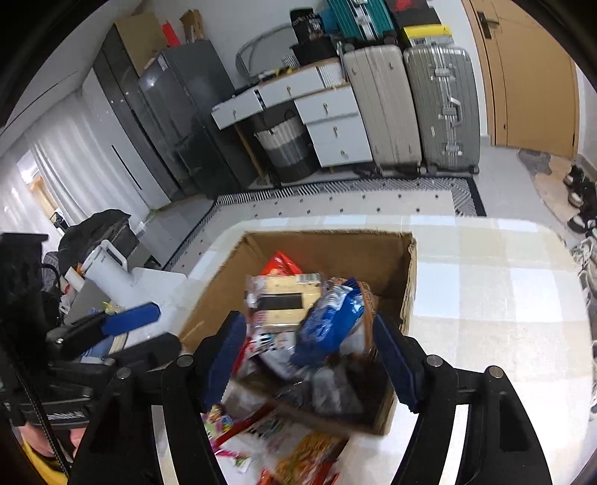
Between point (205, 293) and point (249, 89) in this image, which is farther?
point (249, 89)

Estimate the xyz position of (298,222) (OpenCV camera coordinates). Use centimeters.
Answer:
(-1.9, -6.6, 41.1)

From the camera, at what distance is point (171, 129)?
1.495 meters

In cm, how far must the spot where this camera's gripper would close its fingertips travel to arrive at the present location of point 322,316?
2.5

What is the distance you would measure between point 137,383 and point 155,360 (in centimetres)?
5.4

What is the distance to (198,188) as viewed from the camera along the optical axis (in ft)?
6.596

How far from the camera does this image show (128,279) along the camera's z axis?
0.734 meters

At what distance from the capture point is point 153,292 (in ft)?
2.013

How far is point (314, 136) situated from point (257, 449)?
1444mm

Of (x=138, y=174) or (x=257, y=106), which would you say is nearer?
(x=257, y=106)

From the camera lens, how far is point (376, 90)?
887 mm

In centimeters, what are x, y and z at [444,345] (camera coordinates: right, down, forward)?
(13.2, 8.5, 18.5)

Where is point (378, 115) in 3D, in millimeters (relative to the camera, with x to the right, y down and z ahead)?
(365, -756, 996)

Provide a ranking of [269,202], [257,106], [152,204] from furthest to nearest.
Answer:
[152,204]
[269,202]
[257,106]

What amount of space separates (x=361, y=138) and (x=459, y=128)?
0.563 meters

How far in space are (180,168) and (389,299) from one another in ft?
7.727

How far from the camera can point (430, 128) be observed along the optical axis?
3.014ft

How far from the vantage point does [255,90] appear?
108.6 centimetres

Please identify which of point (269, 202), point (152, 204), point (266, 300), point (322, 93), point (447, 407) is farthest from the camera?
point (152, 204)

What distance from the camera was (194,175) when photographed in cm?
187.8

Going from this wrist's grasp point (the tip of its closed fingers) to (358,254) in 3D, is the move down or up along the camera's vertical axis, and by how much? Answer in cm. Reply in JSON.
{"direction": "up", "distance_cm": 4.1}

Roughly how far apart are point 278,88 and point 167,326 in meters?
1.316

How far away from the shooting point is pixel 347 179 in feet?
4.453

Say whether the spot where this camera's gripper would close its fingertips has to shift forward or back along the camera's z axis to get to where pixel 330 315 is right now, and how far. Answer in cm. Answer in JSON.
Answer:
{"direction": "forward", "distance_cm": 2.3}

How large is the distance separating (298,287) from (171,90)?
1.948 meters

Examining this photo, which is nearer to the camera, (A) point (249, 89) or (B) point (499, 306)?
(B) point (499, 306)

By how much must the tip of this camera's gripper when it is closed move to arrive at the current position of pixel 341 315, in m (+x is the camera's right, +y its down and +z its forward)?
(0.021, 0.002, 0.023)
